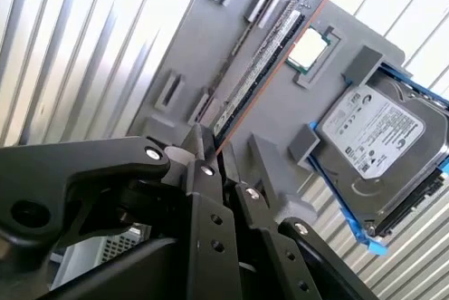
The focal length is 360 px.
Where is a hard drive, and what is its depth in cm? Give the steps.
Position in the image: (387, 137)
Edges: (340, 201), (427, 97)
Span in the image = sqrt((427 - 340)^2 + (201 - 97)^2) = 136 px
Actual span: about 10.4 cm
Depth = focal length * actual span / span in the image = 360 * 10.4 / 136 = 27.5 cm
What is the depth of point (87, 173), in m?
0.085
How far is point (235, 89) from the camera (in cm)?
15.1
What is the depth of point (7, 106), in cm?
37.0
